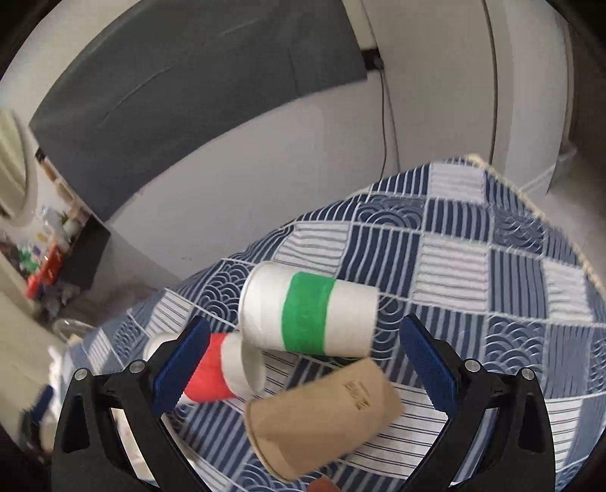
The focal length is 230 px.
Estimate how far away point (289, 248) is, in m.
0.262
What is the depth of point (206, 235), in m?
0.925
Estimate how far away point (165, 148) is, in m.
0.614
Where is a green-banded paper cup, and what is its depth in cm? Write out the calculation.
Location: (291, 310)
Endpoints: (299, 352), (315, 274)
Span in pixels = √((315 - 299)² + (352 - 274)²) = 80 px
Real span ≈ 5.6 cm
Distance = focal length · real span / span in pixels = 230 · 5.6 / 80 = 16.1 cm
